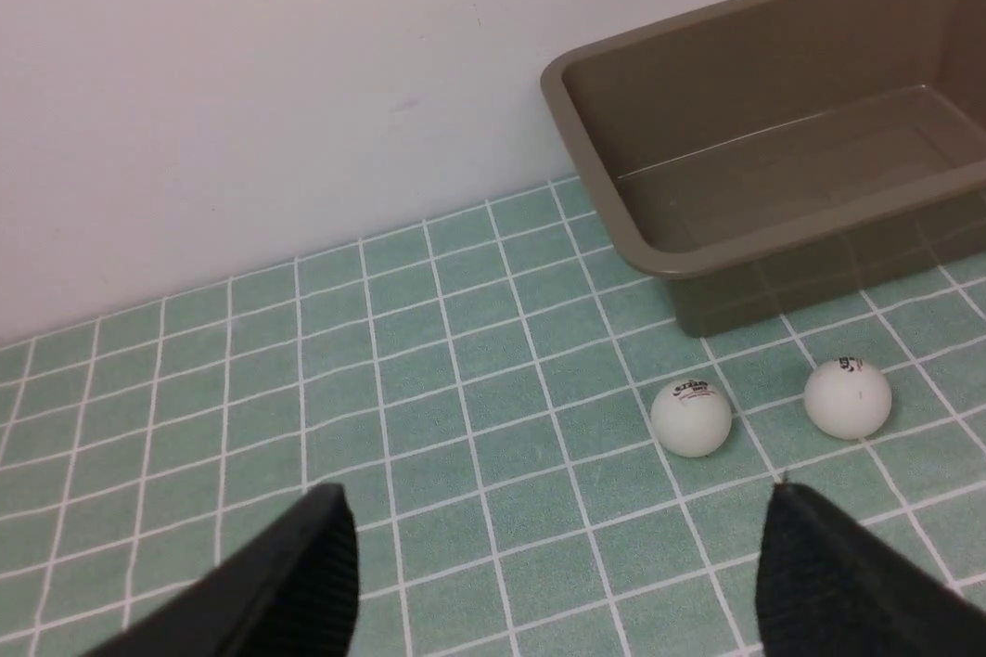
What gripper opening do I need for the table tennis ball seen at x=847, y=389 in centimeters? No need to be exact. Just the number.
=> 4
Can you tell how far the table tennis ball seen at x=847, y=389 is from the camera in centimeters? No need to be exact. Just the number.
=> 40
